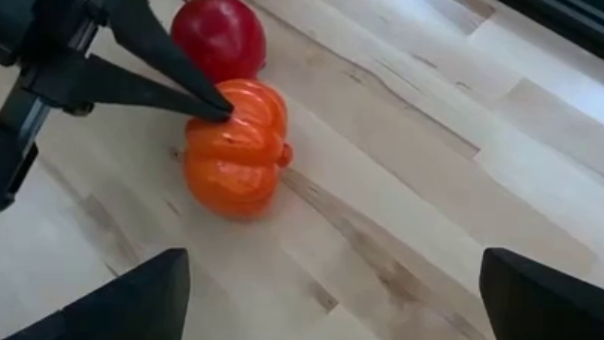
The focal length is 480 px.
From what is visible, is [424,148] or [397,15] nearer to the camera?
[424,148]

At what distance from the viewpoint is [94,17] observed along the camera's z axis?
8.95 inches

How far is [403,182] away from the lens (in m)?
0.33

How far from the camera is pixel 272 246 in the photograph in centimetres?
31.0

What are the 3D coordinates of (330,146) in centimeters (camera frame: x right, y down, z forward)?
(2.0, -1.6, 34.3)

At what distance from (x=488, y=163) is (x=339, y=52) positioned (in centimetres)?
14.2

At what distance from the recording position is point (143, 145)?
1.161 ft

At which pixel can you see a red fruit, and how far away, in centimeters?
[218,35], 33.0 centimeters

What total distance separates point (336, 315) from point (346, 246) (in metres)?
0.04

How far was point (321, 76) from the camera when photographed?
0.38 meters

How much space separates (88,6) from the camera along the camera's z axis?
0.22m

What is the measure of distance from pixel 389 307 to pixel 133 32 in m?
0.20

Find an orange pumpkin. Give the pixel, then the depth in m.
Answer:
(234, 145), 0.274 m

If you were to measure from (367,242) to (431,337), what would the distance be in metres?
0.07

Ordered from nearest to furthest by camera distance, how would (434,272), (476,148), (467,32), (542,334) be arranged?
(542,334) < (434,272) < (476,148) < (467,32)

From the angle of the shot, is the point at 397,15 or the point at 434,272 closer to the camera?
the point at 434,272

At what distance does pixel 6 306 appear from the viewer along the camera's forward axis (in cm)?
30.0

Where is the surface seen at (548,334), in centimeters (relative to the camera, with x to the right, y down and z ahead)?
(4.3, 2.9, 8.3)

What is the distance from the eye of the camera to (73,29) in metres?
0.22
